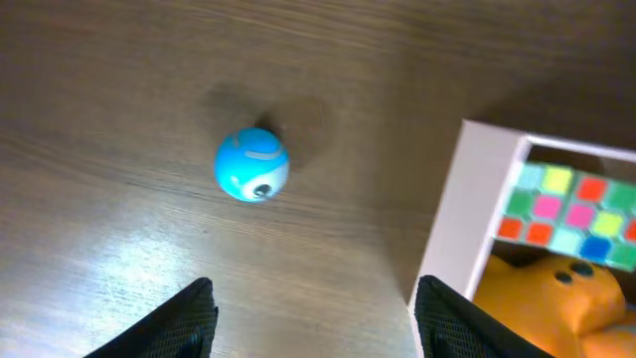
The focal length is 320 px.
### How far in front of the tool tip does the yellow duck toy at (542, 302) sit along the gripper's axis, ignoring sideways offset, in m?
Around 0.095 m forward.

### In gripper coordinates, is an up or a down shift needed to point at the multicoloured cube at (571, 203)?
In the end effector's frame, the vertical direction toward the multicoloured cube at (571, 203) is down.

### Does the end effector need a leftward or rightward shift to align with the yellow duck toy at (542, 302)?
I'm going with right.

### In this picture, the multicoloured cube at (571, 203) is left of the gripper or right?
It's right for the multicoloured cube at (571, 203).

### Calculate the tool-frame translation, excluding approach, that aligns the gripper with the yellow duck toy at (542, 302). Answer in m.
In gripper coordinates, pointing the fingers straight at the yellow duck toy at (542, 302) calls for a shift of 0.158 m right and 0.106 m down.

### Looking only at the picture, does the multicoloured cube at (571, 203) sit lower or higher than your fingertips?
The multicoloured cube at (571, 203) is higher in the picture.

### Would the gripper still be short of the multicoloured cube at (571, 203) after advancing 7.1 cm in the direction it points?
Yes

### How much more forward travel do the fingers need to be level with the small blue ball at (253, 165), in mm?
The small blue ball at (253, 165) is 150 mm ahead.

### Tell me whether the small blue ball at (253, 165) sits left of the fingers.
Yes

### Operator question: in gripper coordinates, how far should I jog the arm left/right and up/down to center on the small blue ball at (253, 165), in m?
The in-plane displacement from the gripper axis to the small blue ball at (253, 165) amounts to 0.048 m left and 0.024 m down.

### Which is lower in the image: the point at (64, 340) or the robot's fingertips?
In the image, the point at (64, 340) appears lower than the robot's fingertips.

